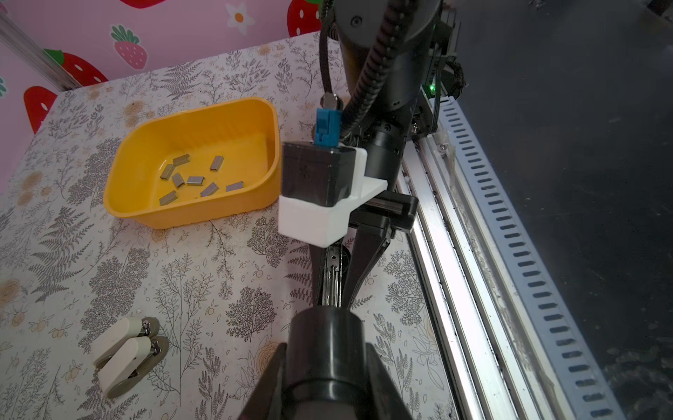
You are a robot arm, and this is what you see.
3D distance between the staples at (x=193, y=179) and the metal rail at (x=451, y=255): 39.4 centimeters
proximity winner the staples at (x=193, y=179) vs the yellow tray at (x=183, y=214): the yellow tray
direct distance the spot at pixel (x=463, y=189)–the yellow tray at (x=183, y=214): 38.0 centimeters
camera proximity the spot at pixel (x=357, y=271) vs the spot at pixel (x=433, y=306): the spot at pixel (x=357, y=271)
measured depth of the spot at pixel (x=131, y=113): 49.5 centimeters
the spot at pixel (x=532, y=371) distance from viewpoint: 23.1 centimeters
camera range to the metal rail at (x=451, y=255): 28.8 centimeters
the spot at pixel (x=320, y=406) observed depth: 6.3 centimeters
